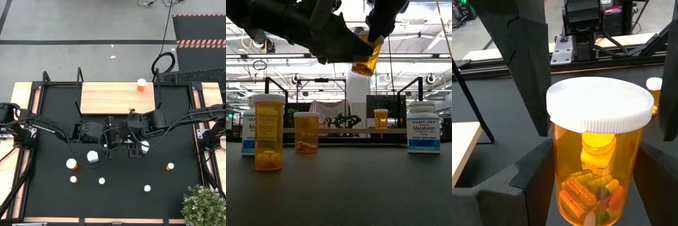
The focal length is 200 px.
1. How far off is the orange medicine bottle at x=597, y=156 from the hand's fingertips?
3.0 centimetres
